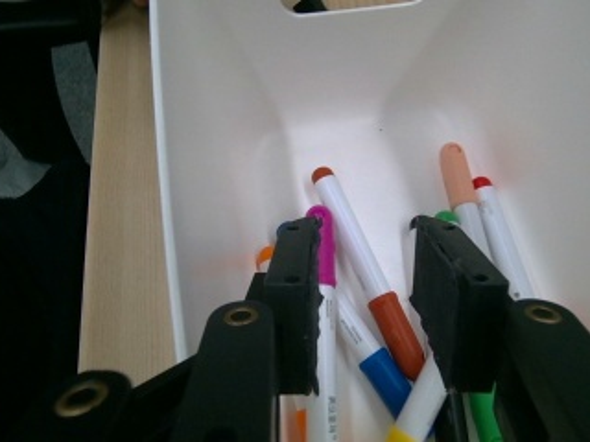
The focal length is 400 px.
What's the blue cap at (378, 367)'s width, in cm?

roughly 1.5 centimetres

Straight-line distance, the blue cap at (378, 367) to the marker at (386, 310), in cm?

roughly 2.9 centimetres

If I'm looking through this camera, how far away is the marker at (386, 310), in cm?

roughly 21.2 centimetres

